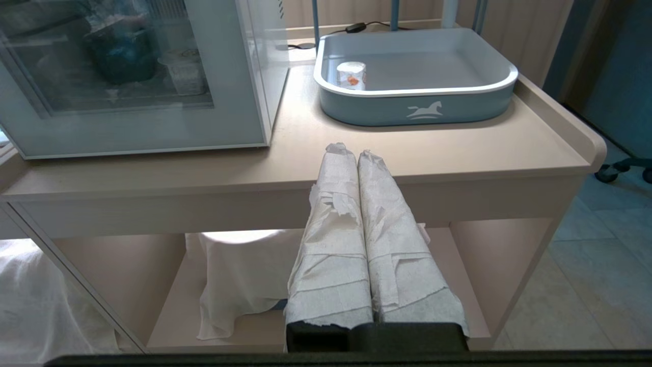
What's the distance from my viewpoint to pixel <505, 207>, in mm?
Around 497 mm.
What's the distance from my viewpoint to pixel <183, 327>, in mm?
Around 821 mm.
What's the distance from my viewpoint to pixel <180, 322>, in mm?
Around 830 mm.
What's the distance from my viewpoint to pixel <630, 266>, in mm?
Around 1314 mm.
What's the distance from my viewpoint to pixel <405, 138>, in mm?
Around 516 mm.
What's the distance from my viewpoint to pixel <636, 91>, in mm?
Around 1758 mm.
